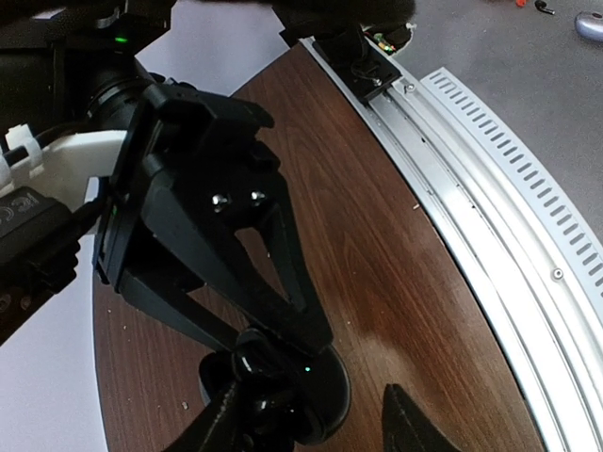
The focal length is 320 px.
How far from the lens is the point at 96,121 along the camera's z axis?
0.122 m

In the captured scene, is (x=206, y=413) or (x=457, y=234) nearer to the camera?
(x=206, y=413)

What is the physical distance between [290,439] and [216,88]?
25.83 inches

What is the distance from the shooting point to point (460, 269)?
0.880ft

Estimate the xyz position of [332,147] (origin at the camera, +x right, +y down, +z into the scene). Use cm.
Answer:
(2.9, -11.3, 39.3)

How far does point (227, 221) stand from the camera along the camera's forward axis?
0.361 ft

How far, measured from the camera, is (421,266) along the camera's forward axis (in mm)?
289

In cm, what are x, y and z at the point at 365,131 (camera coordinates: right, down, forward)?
(6.9, -12.9, 37.4)

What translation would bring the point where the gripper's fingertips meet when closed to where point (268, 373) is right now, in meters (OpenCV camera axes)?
(-0.014, -0.008, 0.003)

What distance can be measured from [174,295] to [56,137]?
7.3 cm

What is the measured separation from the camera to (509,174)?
266 mm

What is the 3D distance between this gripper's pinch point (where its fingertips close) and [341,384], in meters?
0.016

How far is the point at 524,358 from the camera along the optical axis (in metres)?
0.213

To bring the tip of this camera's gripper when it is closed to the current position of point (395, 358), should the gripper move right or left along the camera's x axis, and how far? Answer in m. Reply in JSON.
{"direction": "right", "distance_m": 0.078}

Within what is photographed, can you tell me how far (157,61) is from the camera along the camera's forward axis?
49.9 cm

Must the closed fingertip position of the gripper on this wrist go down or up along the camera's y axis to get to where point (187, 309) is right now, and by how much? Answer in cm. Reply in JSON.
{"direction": "up", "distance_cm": 2.5}

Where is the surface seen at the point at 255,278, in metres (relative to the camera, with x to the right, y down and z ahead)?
(-0.018, 0.014, 0.103)

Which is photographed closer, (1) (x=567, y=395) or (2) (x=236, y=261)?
(2) (x=236, y=261)

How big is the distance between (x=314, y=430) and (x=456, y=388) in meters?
0.203

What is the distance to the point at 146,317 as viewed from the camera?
1.587ft

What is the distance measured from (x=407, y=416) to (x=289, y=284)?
2.59 inches

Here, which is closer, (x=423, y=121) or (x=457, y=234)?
(x=457, y=234)

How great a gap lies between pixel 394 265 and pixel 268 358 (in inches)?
8.89

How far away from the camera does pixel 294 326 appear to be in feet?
0.339

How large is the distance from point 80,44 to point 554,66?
450mm

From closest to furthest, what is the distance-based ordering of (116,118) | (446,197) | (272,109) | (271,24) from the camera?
(116,118) → (446,197) → (272,109) → (271,24)

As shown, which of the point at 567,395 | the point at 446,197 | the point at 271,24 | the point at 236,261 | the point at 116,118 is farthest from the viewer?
the point at 271,24
